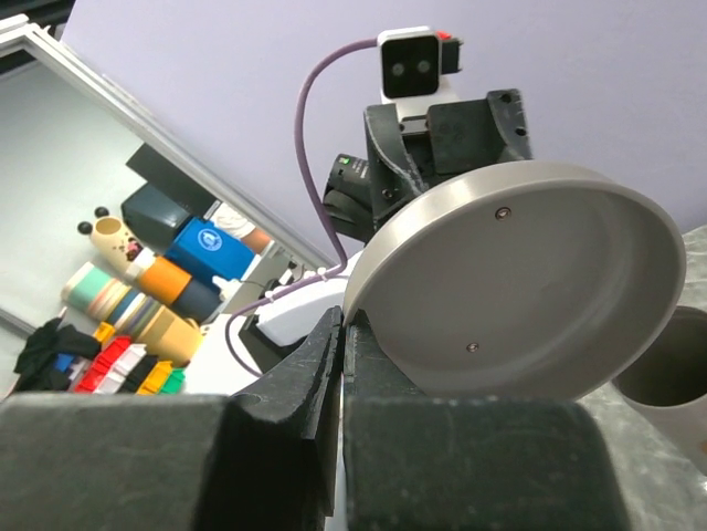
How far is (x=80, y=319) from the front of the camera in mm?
2091

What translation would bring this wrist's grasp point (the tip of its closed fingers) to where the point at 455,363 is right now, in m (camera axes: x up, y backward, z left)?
(-0.024, -0.034, -0.045)

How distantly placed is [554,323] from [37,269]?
2.663m

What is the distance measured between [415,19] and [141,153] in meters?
0.626

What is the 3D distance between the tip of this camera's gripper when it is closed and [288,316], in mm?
366

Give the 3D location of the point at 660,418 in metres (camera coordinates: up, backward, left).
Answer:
(-0.129, -0.356, -0.247)

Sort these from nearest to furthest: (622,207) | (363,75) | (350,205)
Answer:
1. (622,207)
2. (350,205)
3. (363,75)

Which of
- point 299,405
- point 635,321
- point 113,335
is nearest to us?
point 299,405

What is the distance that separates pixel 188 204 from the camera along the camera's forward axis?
92.0 centimetres

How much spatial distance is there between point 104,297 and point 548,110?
215.7 cm

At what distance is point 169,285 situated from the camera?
2387mm

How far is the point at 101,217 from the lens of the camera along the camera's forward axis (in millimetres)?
2383

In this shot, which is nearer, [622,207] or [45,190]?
[622,207]

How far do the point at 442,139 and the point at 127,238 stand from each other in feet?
7.958

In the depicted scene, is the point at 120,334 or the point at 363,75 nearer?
the point at 363,75

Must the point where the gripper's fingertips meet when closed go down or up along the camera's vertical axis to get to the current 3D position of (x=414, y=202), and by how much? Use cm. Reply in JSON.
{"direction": "up", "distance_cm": 3.6}

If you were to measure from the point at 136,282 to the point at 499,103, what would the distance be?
2450 mm

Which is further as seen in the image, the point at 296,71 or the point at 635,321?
the point at 296,71

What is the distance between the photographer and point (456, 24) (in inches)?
21.63

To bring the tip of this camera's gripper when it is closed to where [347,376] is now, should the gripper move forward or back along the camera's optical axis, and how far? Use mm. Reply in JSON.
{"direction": "back", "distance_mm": 61}

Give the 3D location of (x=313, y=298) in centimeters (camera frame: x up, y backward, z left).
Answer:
(-3.9, -48.0, 5.3)

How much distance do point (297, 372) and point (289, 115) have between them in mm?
656

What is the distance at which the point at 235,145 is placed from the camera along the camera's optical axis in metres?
0.749

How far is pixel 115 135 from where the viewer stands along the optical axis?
2.668 meters

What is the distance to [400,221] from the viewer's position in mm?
125

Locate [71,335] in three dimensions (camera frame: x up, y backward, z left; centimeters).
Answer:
(-33.1, -196.5, 132.5)

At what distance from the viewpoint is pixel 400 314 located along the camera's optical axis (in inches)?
6.36
